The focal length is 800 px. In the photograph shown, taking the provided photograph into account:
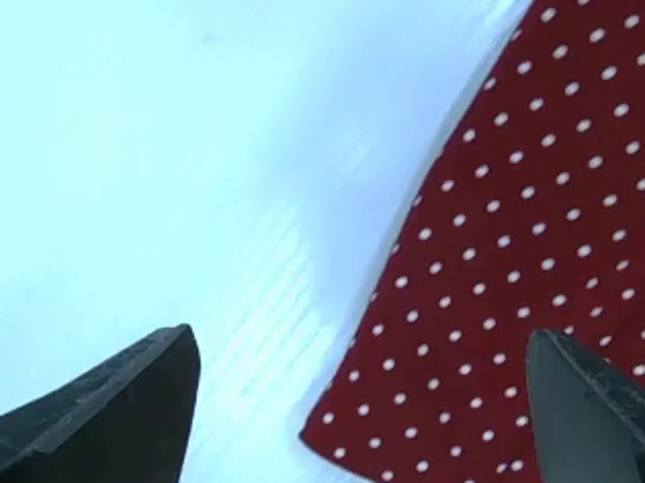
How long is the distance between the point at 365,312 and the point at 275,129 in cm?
7.1

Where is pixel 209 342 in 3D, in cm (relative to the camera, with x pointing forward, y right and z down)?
(29.4, -4.0, 3.7)

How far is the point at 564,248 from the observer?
0.883ft

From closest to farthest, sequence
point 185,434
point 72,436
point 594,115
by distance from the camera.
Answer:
point 72,436 → point 185,434 → point 594,115

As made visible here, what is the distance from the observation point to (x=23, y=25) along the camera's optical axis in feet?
0.95

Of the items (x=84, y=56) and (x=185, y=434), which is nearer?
(x=185, y=434)

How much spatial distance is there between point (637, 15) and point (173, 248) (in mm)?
178

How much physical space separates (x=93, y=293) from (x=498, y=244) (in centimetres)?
14.7

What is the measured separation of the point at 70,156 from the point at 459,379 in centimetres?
15.9

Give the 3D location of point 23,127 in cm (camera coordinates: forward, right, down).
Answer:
(29.5, -10.6, -4.0)

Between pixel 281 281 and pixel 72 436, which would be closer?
pixel 72 436

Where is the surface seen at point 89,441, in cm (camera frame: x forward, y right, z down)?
(10.0, -2.8, 2.4)

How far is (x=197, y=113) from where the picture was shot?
286 millimetres

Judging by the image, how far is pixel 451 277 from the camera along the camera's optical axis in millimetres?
275

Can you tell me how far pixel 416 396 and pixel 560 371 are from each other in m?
0.17

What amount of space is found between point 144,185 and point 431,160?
10.2 centimetres

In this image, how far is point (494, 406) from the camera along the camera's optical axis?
0.914 feet

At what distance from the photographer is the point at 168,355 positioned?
5.30 inches

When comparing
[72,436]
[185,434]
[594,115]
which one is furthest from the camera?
[594,115]

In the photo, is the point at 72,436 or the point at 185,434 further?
the point at 185,434

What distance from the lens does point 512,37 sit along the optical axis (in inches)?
10.48

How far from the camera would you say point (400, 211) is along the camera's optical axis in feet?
0.92

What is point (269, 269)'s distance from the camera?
0.29 m
